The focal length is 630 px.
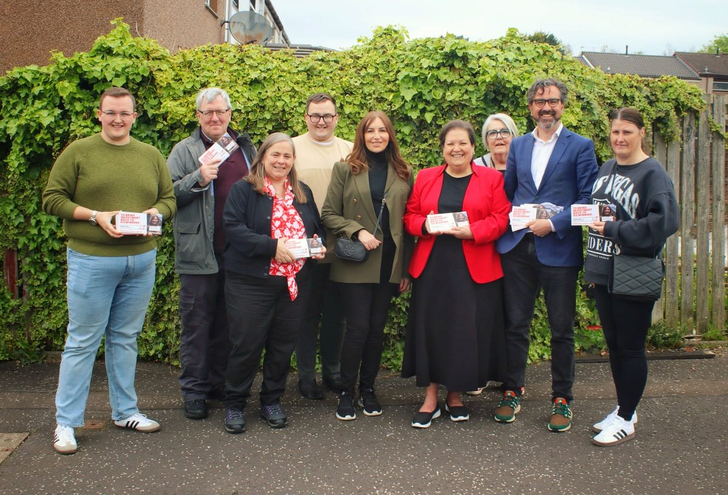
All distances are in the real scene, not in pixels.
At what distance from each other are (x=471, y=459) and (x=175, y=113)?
3.58m

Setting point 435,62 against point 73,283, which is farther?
point 435,62

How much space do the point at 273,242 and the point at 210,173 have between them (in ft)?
2.19

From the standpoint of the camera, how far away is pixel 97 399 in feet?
15.7

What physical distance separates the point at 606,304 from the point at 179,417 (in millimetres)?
2974

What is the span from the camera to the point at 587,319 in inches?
233

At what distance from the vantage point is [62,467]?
11.8ft

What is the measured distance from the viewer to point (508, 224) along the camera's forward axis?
4273 mm

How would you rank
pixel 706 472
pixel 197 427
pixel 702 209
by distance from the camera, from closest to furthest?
pixel 706 472 < pixel 197 427 < pixel 702 209

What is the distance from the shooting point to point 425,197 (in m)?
4.29

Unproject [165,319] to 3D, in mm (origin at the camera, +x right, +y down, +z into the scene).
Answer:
(-1748, 638, 5539)

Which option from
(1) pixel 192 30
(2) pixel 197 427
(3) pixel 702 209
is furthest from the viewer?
(1) pixel 192 30

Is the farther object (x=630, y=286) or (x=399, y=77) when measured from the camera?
(x=399, y=77)

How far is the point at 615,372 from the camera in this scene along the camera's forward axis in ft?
13.2

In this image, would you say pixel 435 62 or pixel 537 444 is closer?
pixel 537 444

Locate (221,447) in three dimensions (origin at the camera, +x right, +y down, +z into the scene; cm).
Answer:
(-88, 123, 388)

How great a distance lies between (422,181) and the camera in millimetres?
4352

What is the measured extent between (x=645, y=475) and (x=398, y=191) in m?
2.29

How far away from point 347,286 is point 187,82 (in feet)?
7.89

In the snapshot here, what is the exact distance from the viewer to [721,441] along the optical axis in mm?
3969

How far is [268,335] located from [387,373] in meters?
1.57

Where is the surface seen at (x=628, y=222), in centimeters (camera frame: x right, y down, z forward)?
(156, -14, 370)

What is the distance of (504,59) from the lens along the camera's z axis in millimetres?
5406
